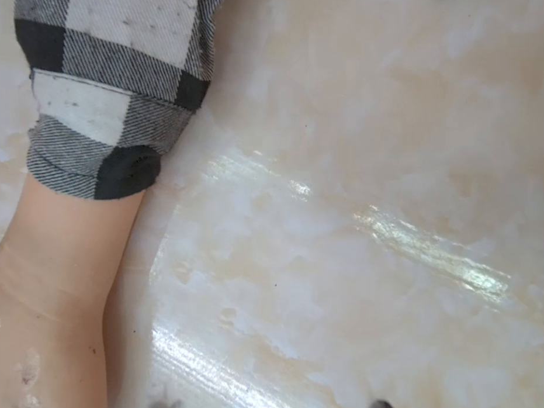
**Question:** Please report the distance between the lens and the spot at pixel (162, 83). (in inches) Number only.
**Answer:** 5.5

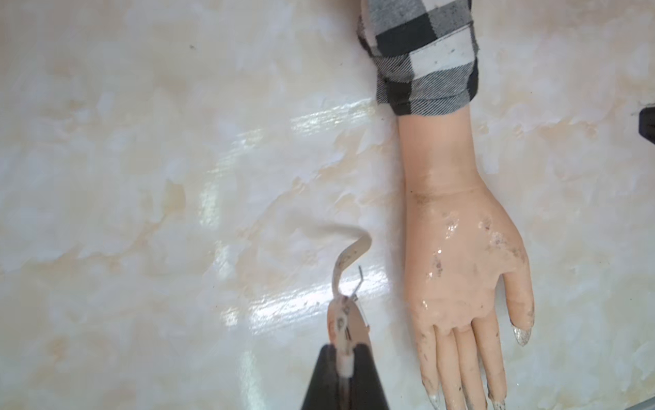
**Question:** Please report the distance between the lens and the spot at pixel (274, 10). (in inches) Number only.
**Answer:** 8.0

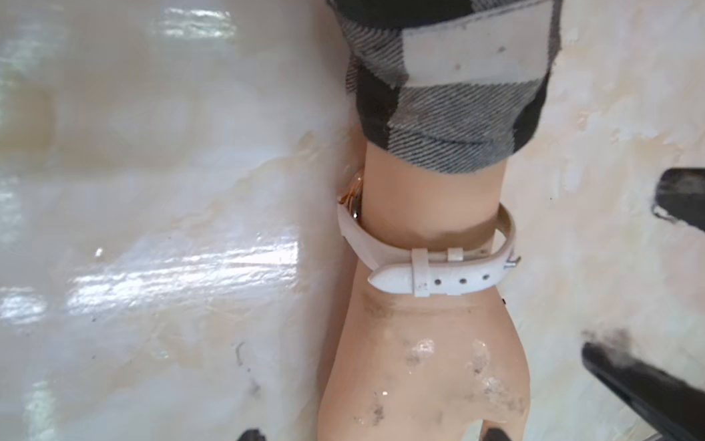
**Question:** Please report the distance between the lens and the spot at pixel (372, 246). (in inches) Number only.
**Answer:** 5.6

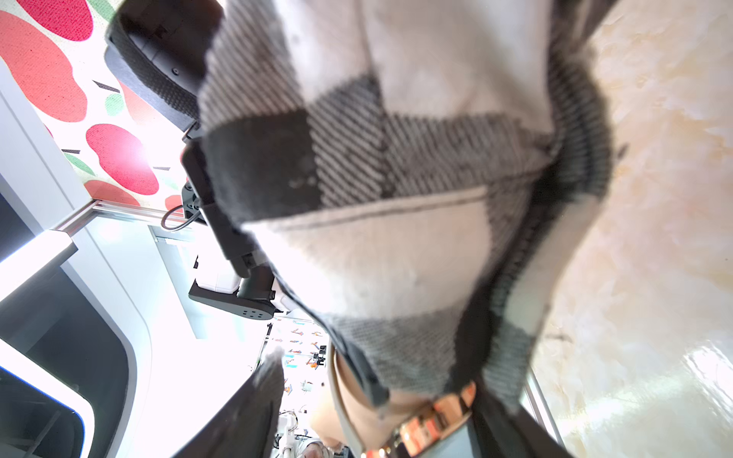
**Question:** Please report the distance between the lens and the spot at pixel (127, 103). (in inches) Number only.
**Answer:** 22.7

